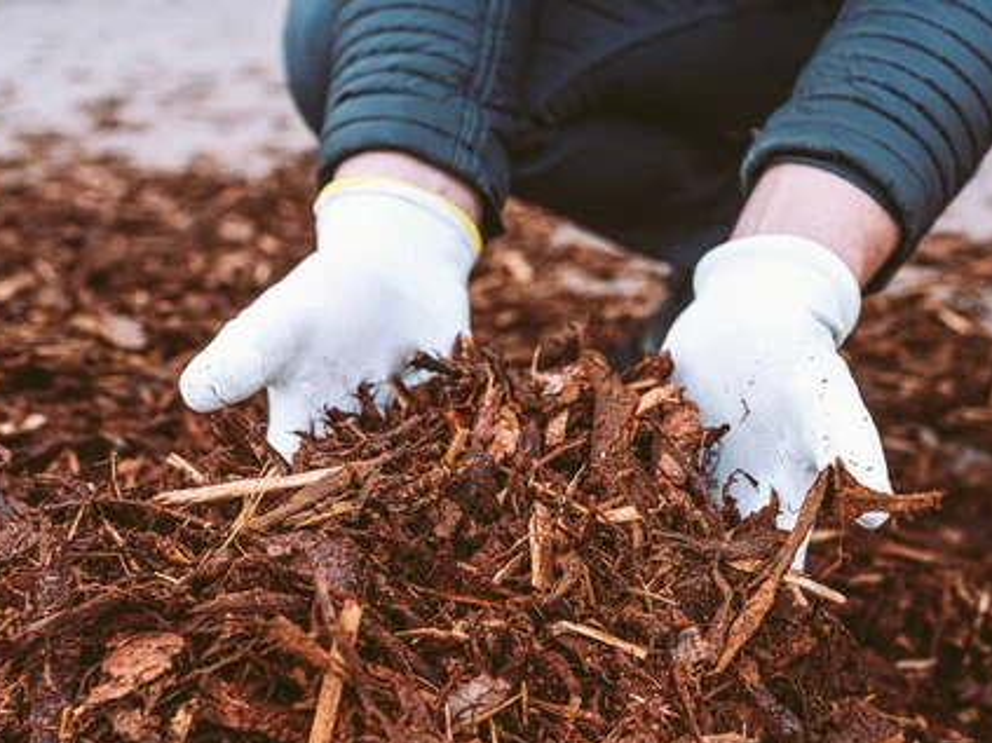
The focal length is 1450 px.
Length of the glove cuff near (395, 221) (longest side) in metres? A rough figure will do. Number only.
0.09
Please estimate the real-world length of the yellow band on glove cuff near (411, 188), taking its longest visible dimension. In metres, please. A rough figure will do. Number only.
0.09
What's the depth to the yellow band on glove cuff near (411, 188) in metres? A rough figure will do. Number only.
0.83
